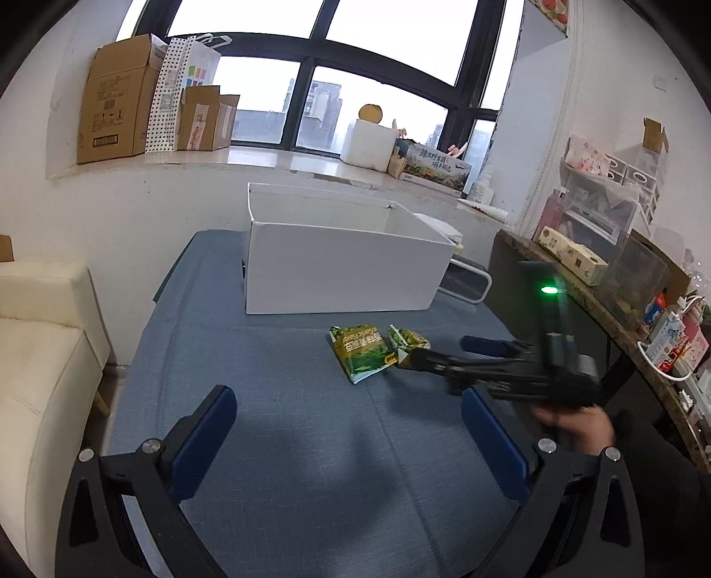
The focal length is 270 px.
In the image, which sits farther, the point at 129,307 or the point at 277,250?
the point at 129,307

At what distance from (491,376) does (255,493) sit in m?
0.197

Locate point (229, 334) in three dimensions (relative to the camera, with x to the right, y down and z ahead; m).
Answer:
(-0.136, 0.030, 0.288)

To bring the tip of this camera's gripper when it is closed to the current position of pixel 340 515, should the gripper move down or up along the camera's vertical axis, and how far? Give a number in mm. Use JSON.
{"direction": "down", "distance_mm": 122}

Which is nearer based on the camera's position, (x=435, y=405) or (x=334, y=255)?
(x=435, y=405)

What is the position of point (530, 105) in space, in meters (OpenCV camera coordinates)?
(0.659, -0.742, 0.623)

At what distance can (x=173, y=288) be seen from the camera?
0.324 meters

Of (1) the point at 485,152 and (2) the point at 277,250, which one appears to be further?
(1) the point at 485,152

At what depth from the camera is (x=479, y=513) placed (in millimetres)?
175

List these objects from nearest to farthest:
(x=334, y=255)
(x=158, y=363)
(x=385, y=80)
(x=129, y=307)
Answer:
(x=158, y=363), (x=334, y=255), (x=129, y=307), (x=385, y=80)

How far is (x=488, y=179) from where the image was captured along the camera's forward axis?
865 mm

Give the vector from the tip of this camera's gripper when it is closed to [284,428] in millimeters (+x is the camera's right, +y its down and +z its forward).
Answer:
(-57, 70, 86)

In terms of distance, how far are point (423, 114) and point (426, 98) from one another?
8.6cm

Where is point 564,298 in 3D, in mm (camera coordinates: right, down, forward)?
(157, -7, 156)

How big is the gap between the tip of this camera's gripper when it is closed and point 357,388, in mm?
152

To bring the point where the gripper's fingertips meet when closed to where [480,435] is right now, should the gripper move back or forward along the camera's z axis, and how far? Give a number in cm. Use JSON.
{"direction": "back", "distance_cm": 4.2}

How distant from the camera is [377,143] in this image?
0.872 m

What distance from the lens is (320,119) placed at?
3.104 feet

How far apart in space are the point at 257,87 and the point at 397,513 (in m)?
1.282

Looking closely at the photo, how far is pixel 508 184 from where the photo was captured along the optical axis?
80.1 centimetres

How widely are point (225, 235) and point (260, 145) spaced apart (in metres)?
0.676

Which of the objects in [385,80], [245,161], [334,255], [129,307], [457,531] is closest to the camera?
[457,531]

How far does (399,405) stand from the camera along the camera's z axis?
0.883 ft

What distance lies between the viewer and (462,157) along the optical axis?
1.085 meters

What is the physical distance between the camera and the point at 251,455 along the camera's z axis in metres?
0.187

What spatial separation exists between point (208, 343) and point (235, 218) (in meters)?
0.397

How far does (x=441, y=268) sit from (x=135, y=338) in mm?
870
